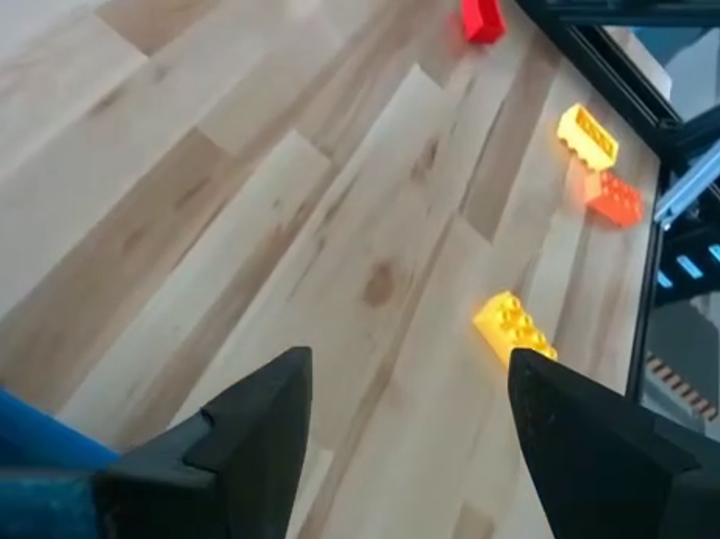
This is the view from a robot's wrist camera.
Input: distance from camera to the yellow block seen at (503,322)?
A. 10.8 centimetres
B. 64.9 centimetres
C. 35.8 centimetres
D. 19.7 centimetres
Output: C.
Input: How far am I from the red block seen at (611,196), measured at the fingertips?
A. 27.5 centimetres
B. 44.7 centimetres
Output: B.
Input: The yellow block seen at (503,322) sits on which side of the fingers, left or right?
A. left
B. right
Output: B.
